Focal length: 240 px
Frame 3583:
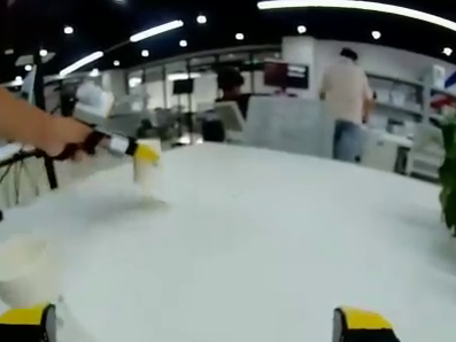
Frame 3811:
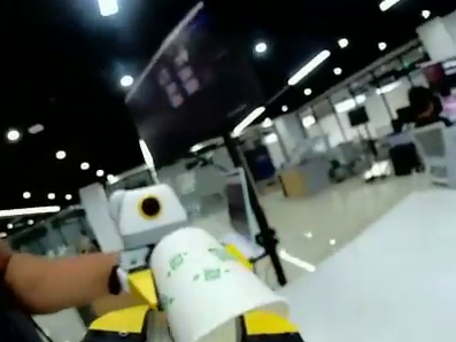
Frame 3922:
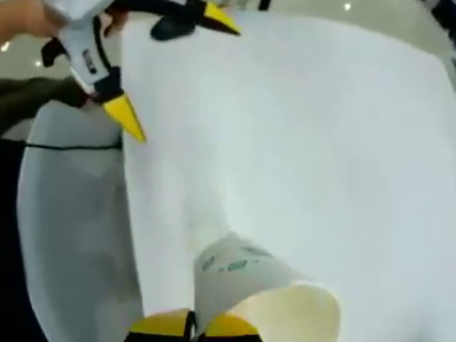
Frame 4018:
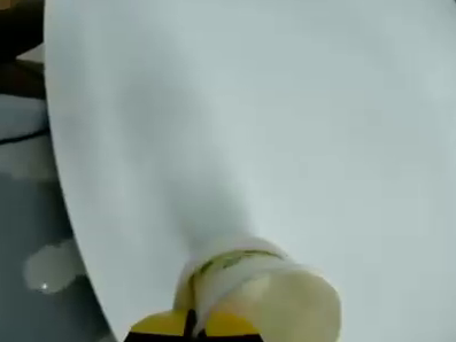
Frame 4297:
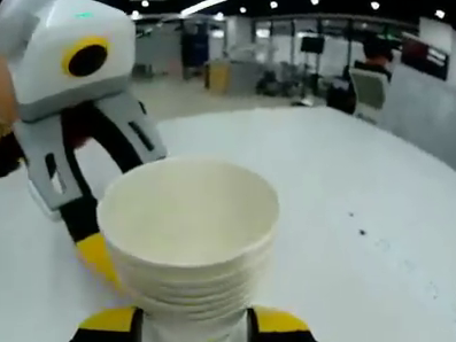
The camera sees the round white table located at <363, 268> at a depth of 0.20 m.
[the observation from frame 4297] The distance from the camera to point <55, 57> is 0.09 m.
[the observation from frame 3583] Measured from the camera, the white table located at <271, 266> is 0.33 m away.
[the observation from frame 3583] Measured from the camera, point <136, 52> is 5.40 m away.
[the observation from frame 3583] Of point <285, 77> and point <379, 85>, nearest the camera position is point <285, 77>.
